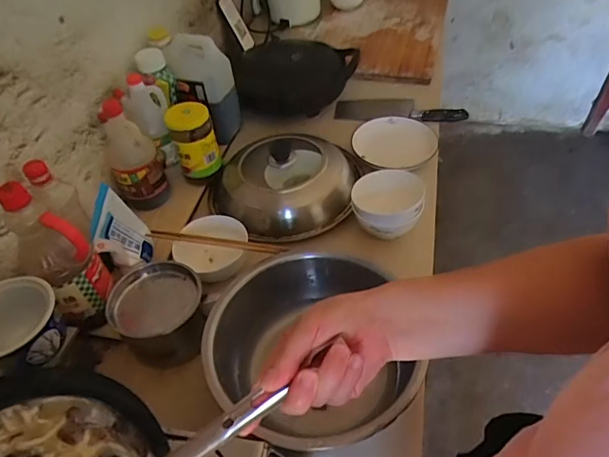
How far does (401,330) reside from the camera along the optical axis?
0.374 m

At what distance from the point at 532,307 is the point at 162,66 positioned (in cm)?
82.8

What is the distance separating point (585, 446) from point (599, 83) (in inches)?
84.65

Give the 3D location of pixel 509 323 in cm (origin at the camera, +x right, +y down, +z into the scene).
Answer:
(15.9, 7.4, 36.6)

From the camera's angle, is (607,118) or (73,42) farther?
(607,118)

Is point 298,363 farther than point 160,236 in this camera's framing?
No

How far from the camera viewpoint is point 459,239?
1804 millimetres

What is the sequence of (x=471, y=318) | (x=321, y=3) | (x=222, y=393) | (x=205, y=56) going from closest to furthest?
(x=471, y=318), (x=222, y=393), (x=205, y=56), (x=321, y=3)

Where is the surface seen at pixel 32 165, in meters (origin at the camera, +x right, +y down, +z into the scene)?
(-0.389, -0.090, 0.674)

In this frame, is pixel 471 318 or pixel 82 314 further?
pixel 82 314

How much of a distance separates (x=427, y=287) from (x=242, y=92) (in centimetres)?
80.1

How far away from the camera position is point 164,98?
915 mm

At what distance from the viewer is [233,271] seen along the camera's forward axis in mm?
780

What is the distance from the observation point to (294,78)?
1.213 meters

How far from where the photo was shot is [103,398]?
47.5 centimetres

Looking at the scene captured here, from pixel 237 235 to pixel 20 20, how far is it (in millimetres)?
452

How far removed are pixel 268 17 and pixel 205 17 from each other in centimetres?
30.2

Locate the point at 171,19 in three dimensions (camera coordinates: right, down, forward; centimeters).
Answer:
(-31.5, -49.5, 111.8)

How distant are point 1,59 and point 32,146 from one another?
0.126 metres

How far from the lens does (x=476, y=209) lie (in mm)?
1842

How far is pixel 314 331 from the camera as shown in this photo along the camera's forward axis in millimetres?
353

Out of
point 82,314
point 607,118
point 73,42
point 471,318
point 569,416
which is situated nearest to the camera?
point 569,416

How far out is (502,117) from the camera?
223.8 cm
